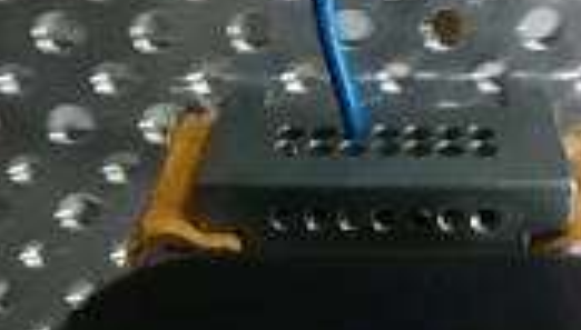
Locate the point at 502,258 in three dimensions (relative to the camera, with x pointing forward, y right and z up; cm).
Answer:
(8.7, 1.9, -0.8)

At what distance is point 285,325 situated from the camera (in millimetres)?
82

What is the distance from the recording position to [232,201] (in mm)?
118

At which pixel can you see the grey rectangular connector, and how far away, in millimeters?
(378, 171), 116 millimeters

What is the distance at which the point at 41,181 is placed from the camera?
0.738ft

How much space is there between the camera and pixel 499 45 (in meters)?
0.204

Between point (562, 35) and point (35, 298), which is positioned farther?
point (35, 298)

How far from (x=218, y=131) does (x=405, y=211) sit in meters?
0.027

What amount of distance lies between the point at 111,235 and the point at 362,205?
0.402 feet

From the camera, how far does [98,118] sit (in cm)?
21.8

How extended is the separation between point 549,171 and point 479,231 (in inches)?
0.42

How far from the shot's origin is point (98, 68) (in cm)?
21.5

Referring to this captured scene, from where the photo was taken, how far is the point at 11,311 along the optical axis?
0.776 feet

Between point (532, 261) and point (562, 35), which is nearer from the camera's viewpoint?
point (532, 261)

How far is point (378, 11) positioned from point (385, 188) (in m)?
0.097

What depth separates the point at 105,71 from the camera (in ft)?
0.705

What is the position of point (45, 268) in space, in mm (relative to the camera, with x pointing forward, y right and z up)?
(232, -54, -23)

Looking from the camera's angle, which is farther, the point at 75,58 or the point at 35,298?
the point at 35,298
